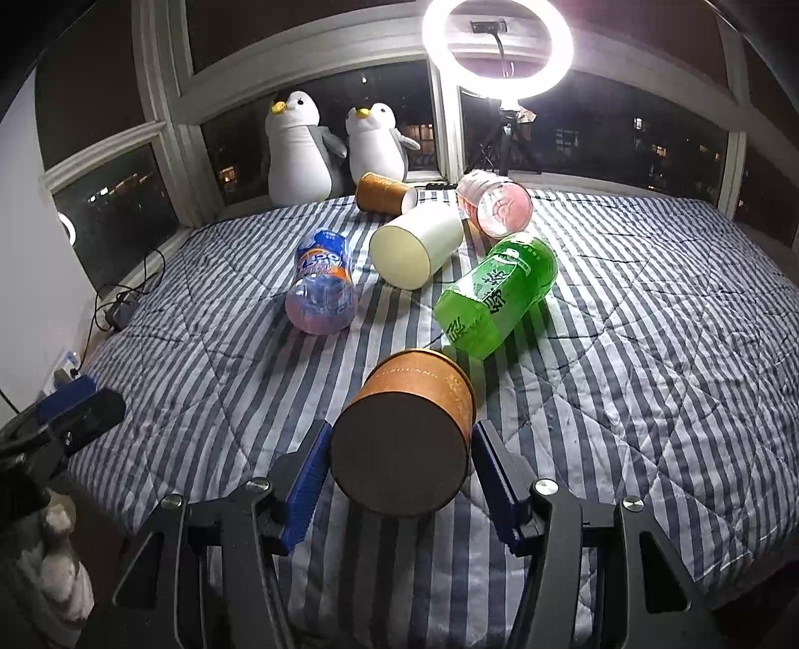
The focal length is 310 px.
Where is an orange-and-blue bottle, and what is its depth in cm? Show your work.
Position in the image: (323, 290)
Endpoints: (293, 277), (355, 290)
Size in pixels = √((355 - 293)² + (290 - 277)²) = 63 px
Physical size ≈ 5.8 cm
Distance = focal length · physical size / size in pixels = 310 · 5.8 / 63 = 28.5 cm
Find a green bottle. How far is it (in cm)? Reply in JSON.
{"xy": [496, 295], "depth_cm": 21.4}
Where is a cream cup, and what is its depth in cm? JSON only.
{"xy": [417, 243], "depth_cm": 28.5}
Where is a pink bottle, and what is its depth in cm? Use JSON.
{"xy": [494, 202], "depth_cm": 35.0}
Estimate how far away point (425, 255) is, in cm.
28.8
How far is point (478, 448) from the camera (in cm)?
9.8
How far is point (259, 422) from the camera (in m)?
0.225
